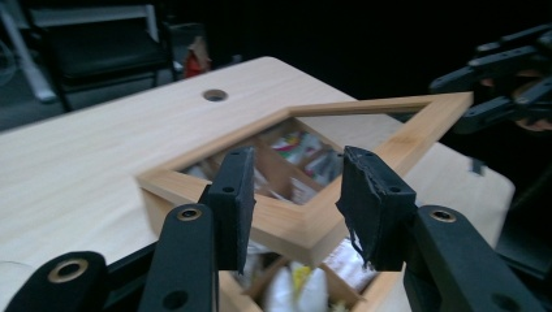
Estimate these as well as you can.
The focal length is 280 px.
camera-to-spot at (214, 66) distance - 180.4 centimetres.
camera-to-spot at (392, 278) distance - 24.6 centimetres.
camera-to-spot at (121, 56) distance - 107.6 centimetres.
